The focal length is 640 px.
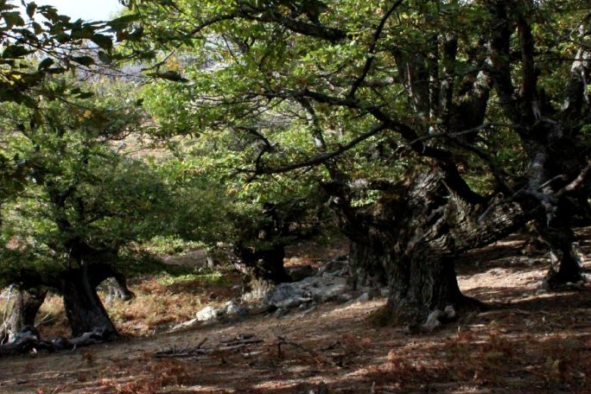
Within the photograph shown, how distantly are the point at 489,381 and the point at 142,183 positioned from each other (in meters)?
11.0

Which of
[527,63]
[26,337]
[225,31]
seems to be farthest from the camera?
[26,337]

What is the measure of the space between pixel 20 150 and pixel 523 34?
11.8m

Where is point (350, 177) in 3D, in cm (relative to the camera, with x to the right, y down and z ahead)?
(103, -37, 1220)

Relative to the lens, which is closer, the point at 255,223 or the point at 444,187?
the point at 444,187

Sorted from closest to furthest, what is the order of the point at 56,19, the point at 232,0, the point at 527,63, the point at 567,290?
the point at 56,19 < the point at 232,0 < the point at 527,63 < the point at 567,290

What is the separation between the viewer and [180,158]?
62.2ft

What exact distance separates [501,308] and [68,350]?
35.7ft

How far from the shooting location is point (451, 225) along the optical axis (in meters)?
10.4

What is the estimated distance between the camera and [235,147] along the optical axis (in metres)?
19.9

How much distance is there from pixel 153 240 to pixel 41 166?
42.1 ft

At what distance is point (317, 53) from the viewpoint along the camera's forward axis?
9.67 meters

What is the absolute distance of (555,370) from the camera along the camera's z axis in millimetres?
7904

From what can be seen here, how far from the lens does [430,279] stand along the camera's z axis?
11.2m

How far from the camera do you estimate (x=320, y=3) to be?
5.12 meters

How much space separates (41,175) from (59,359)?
10.6 meters

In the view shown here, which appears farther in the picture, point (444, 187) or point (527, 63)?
point (444, 187)

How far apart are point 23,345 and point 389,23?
13191mm

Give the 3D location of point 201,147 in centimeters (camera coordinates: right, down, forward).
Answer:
(-284, -151, 1927)

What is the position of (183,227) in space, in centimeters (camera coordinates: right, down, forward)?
(-305, 83, 1735)

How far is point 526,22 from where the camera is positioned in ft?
26.2

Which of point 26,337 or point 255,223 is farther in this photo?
point 255,223

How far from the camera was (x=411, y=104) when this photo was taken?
10.9m
